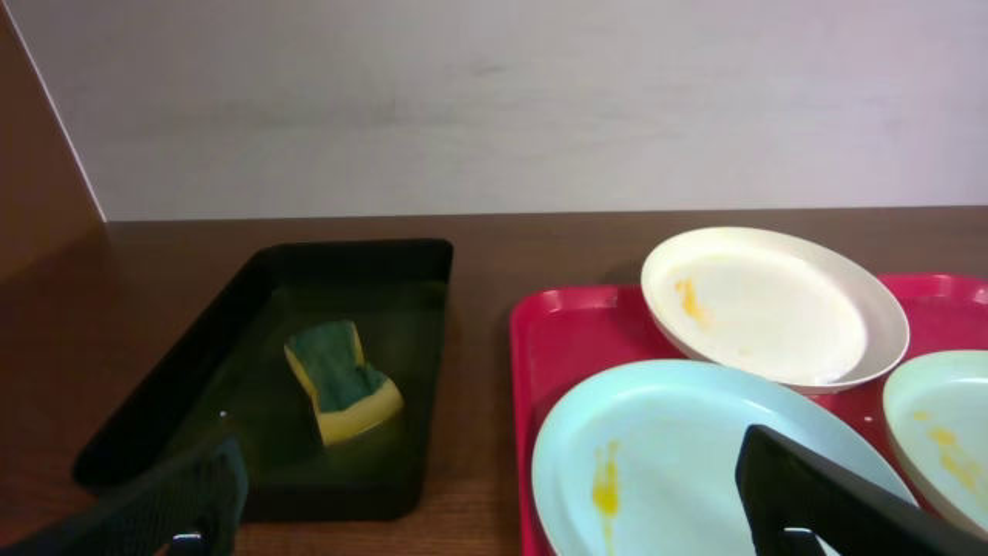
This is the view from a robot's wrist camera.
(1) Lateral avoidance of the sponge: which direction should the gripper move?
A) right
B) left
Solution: A
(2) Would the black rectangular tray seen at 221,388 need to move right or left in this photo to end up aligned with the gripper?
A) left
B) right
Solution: B
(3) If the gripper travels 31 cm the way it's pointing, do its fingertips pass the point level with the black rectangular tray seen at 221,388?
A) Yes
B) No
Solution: A
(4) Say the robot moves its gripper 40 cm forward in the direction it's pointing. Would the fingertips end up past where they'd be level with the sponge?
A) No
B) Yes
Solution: B
